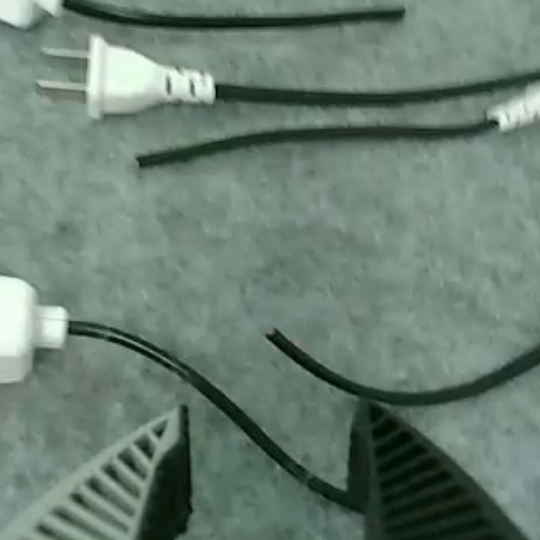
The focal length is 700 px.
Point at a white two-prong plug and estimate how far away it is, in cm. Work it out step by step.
Location: (126, 81)
Edges: (115, 114), (136, 53)
Apparent size = √((136 - 115)² + (114 - 53)²) = 65 px
Actual size ≈ 2.0 cm
Depth = focal length × actual size / apparent size = 700 × 2.0 / 65 = 21.5 cm
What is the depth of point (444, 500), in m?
0.098
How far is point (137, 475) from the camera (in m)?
0.107
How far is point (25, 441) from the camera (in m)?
0.175
